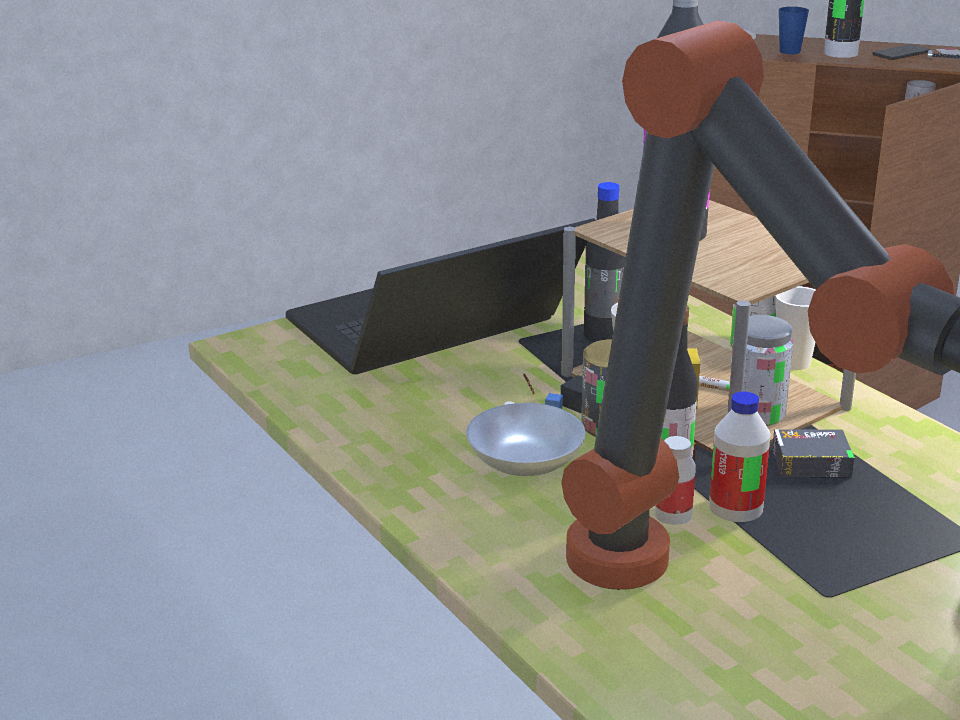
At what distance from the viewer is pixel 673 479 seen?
1.429 meters

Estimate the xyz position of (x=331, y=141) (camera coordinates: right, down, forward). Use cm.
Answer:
(-45.5, -67.0, 411.3)

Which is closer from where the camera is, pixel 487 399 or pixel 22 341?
pixel 487 399

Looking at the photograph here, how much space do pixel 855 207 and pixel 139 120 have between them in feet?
6.751

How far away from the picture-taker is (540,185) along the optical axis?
4523 millimetres

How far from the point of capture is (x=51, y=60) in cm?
364.5

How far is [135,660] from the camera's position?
109.32 inches

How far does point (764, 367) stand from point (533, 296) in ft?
1.331

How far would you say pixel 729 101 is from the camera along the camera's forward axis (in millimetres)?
1150

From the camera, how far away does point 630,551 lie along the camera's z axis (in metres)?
1.437

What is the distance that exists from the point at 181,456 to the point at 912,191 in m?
1.962

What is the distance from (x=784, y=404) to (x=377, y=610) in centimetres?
142.8

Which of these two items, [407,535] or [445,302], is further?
[445,302]

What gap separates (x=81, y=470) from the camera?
3448 mm

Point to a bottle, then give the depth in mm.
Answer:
[740, 461], 1506 mm

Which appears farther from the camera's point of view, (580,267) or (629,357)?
(580,267)

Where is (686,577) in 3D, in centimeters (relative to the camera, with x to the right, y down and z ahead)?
(22.3, 23.5, 145.3)

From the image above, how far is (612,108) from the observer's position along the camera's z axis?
4.528 meters
